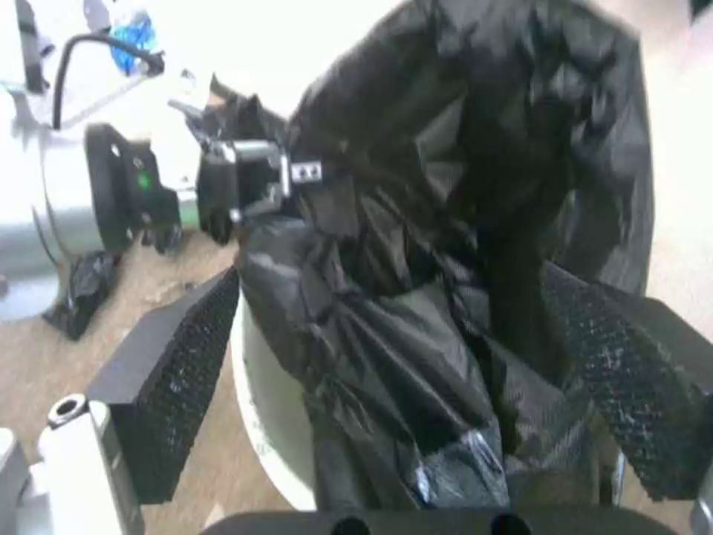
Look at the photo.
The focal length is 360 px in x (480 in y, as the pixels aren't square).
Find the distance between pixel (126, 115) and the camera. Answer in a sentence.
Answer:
Pixel (126, 115) appears at a camera distance of 1.574 meters.
